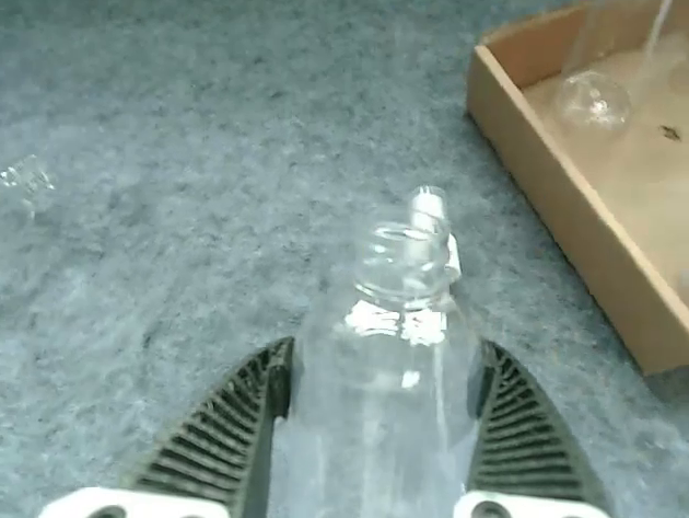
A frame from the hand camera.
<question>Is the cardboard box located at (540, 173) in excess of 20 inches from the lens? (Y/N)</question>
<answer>N</answer>
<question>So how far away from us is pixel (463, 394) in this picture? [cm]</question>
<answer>11.0</answer>
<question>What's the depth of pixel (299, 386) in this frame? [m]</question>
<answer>0.115</answer>
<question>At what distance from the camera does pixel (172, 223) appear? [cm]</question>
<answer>24.2</answer>
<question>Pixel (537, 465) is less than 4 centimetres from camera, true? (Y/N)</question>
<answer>N</answer>
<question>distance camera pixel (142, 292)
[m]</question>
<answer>0.229</answer>
